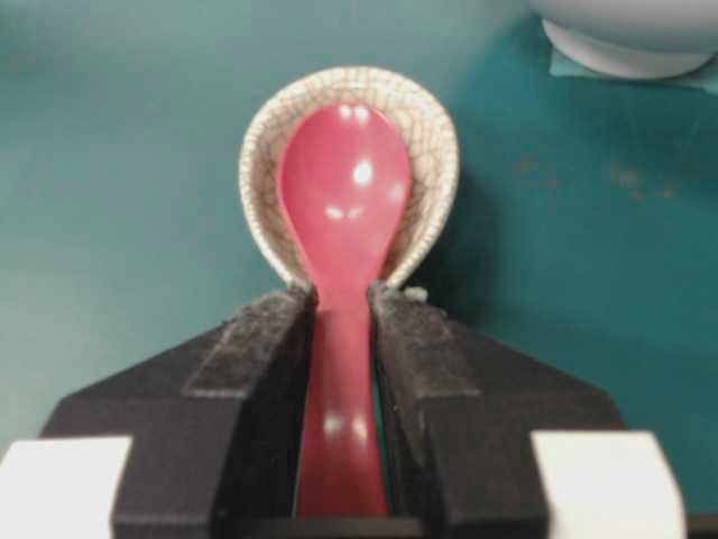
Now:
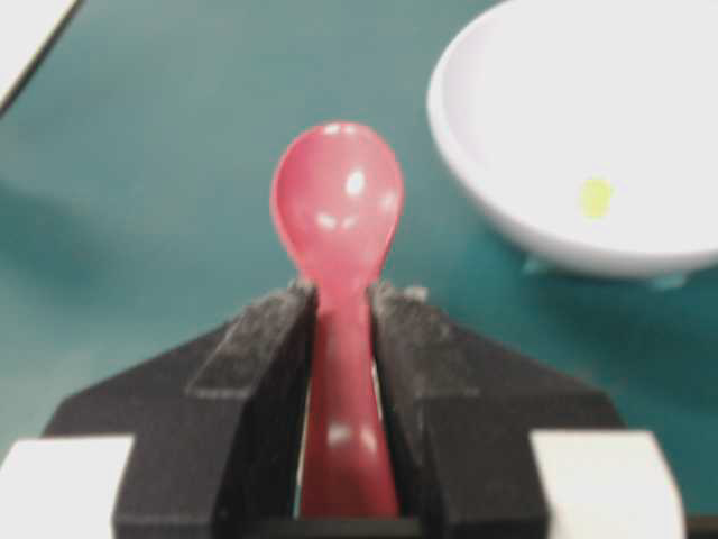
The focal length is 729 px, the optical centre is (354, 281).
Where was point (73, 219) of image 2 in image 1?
[18, 26]
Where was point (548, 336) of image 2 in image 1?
[585, 146]
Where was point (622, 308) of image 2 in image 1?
[675, 117]
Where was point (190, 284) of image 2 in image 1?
[152, 91]
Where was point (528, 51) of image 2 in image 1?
out of view
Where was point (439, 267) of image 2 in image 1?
[453, 75]
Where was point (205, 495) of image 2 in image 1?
on the gripper
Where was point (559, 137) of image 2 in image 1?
out of view
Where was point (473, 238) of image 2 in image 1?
[495, 46]
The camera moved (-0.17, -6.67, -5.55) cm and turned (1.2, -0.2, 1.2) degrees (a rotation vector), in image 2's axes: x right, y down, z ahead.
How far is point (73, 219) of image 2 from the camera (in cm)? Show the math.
In image 1: (18, 26)
Lens distortion: small
Without the rotation = (18, 26) rotated by (-1.2, 0.2, -1.2) degrees = (18, 50)
Disparity in y = 50 - 219 = -169 px
Pixels from centre = 50 - 281 = -231 px
Depth = (focal length × move down - pixels from centre × move ahead) / disparity = (729 × (-6.67) - (-231) × (-5.55)) / (-169) = (-4862.43 - 1282.05) / (-169) = -6144.48 / (-169) = 36.4 cm
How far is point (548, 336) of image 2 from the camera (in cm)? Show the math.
In image 1: (585, 146)
Lens distortion: small
Without the rotation = (585, 146) rotated by (-1.2, 0.2, -1.2) degrees = (584, 157)
Disparity in y = 157 - 336 = -179 px
Pixels from centre = 157 - 281 = -124 px
Depth = (focal length × move down - pixels from centre × move ahead) / disparity = (729 × (-6.67) - (-124) × (-5.55)) / (-179) = (-4862.43 - 688.2) / (-179) = -5550.63 / (-179) = 31.0 cm
